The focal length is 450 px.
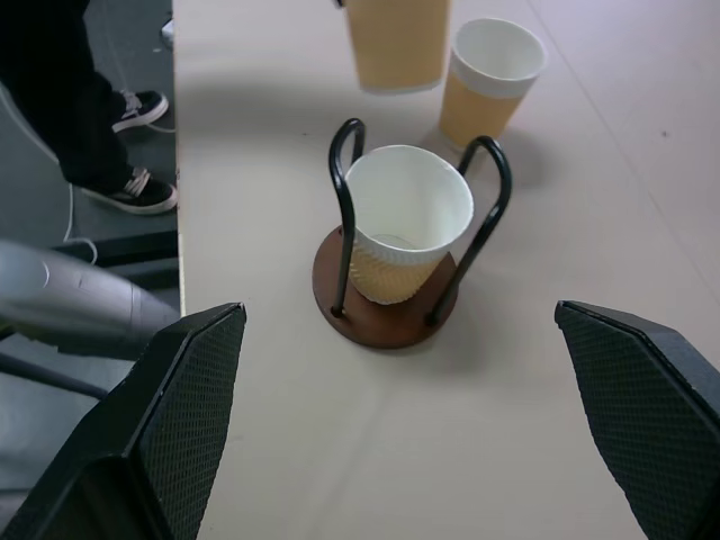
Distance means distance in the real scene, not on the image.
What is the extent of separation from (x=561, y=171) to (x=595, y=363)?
34.7cm

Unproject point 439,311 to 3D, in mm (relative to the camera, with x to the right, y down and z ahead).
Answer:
(54, 25, 285)

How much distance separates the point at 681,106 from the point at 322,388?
18.00 inches

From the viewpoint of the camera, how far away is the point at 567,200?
0.375 meters

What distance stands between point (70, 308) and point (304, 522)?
1.126ft

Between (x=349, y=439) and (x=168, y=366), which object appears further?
(x=349, y=439)

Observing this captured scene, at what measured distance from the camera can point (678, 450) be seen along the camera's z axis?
65 mm

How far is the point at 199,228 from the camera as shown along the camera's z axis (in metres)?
0.331

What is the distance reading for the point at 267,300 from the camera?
0.309 metres

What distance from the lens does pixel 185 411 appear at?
6.9 cm

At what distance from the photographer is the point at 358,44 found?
262mm

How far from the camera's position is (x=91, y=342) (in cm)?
48.9

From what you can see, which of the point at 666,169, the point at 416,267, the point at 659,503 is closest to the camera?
the point at 659,503

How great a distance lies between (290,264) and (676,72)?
0.468 metres

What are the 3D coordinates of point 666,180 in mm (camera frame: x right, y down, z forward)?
(281, -83, 397)

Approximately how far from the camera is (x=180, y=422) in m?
0.068

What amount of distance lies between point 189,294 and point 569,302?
10.37 inches

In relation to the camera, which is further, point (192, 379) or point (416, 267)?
point (416, 267)

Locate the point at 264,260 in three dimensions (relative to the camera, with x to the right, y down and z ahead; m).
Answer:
(-0.066, -0.009, 0.324)

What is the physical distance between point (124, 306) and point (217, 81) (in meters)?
0.279

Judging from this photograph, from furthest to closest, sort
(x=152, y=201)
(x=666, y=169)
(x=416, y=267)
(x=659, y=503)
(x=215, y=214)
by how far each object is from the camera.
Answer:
(x=152, y=201) → (x=666, y=169) → (x=215, y=214) → (x=416, y=267) → (x=659, y=503)

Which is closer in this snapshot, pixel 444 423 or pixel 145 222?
pixel 444 423

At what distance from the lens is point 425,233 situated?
0.292m
